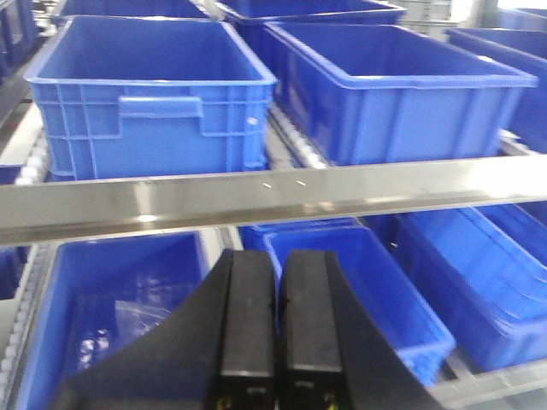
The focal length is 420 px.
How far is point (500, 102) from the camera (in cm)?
73.1
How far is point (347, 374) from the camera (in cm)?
7.0
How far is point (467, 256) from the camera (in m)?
1.06
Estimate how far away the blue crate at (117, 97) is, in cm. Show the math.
Physical size ≈ 31.3 cm
Endpoints: (34, 97), (270, 97)
Apparent size = 270 - 34 = 236 px
Depth = focal length · physical size / apparent size = 420 · 31.3 / 236 = 55.7 cm
